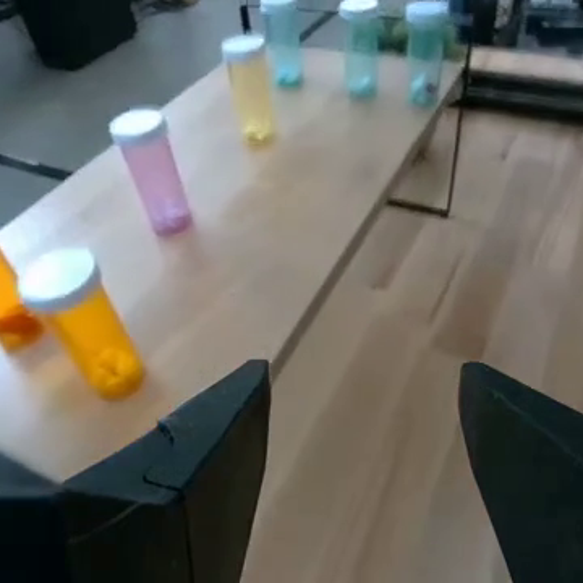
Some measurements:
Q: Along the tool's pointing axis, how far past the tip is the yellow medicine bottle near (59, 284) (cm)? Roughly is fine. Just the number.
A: 7
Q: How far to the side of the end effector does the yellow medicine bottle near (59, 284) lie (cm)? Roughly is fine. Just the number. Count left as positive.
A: +10
